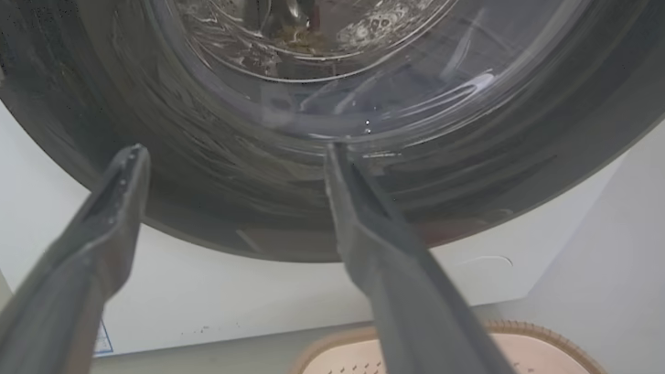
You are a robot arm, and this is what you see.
**Let me know the depth of point (x=622, y=235). Report lengths in centimeters. Round it.**
86

**how far away is point (x=328, y=29) from point (x=622, y=235)
Report lengths in centimeters. Round it.**
73

**Estimate depth: point (x=650, y=208). Report lengths in centimeters. Round it.**
92

**Tell me if point (x=223, y=287) is nearer to the camera than 120 cm. Answer yes or no.**
yes

**Give me the range from the camera to point (x=412, y=118). Report lengths in centimeters. Round it.**
40

**Is point (x=328, y=29) more distant from the camera than 84 cm? Answer yes or no.**
no

**Tell me the distance from the camera to point (x=1, y=36). Report lengths in centimeters. Round it.**
22

**What depth does the camera see point (x=76, y=62) at in centimeters? Round it.**
25

